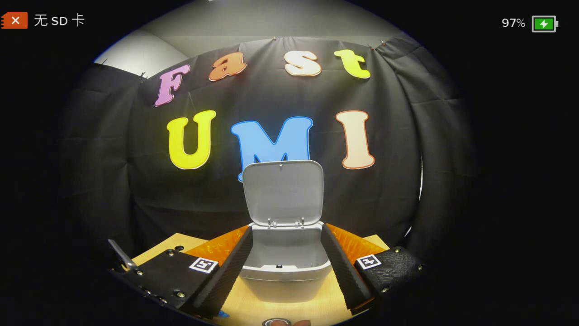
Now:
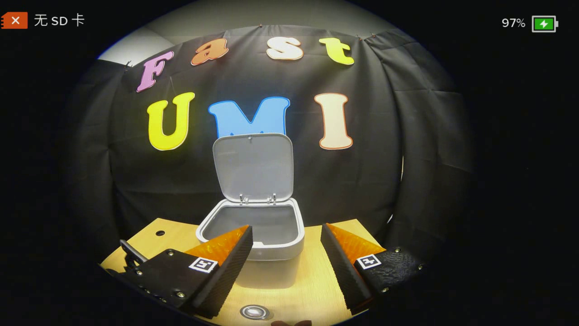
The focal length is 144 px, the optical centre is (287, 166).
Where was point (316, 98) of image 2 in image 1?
[338, 116]
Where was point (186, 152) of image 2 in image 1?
[208, 172]
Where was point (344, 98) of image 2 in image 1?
[365, 116]
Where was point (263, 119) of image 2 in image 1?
[287, 141]
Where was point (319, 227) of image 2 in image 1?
hidden
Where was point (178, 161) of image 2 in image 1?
[200, 180]
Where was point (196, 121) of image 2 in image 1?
[219, 140]
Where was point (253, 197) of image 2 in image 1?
[281, 221]
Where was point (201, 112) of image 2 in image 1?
[223, 131]
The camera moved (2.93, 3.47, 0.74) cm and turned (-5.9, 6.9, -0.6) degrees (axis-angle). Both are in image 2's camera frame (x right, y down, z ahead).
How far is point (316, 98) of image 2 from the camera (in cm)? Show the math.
Same point in image 1: (338, 116)
Lens distortion: too large to triangulate
Depth by eye ≈ 57.7 cm
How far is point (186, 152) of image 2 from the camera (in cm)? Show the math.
Same point in image 1: (208, 172)
Lens distortion: too large to triangulate
Depth by eye ≈ 53.7 cm
